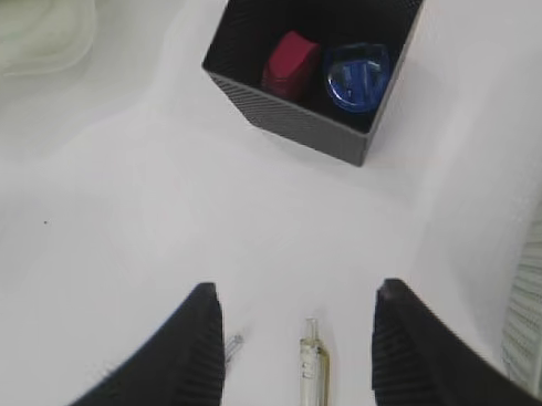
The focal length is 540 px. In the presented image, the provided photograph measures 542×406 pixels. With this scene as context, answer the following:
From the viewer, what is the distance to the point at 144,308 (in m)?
0.324

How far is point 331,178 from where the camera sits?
31.2 centimetres

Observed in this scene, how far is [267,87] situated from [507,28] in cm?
14.4

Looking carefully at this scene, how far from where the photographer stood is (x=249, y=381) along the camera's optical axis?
31.4cm

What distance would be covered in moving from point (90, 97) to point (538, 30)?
0.872ft

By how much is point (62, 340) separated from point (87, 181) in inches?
3.69

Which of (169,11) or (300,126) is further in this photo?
(169,11)

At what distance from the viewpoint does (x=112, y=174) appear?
331mm

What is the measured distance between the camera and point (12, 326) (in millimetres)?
335

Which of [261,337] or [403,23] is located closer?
[403,23]

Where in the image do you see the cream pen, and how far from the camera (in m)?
(313, 389), 0.302 m

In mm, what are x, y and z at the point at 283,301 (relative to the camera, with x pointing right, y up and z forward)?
(7, -56, 313)

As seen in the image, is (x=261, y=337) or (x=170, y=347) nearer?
(x=170, y=347)

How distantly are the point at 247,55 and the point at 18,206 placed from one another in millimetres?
181

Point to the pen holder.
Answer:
[319, 42]

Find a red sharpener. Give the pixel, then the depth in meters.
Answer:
(290, 64), 0.276 meters

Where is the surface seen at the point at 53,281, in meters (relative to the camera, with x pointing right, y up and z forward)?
(-0.128, -0.046, 0.333)

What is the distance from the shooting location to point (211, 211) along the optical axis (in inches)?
12.66

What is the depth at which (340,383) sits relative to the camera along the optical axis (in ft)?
1.008

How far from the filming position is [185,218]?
1.062 feet
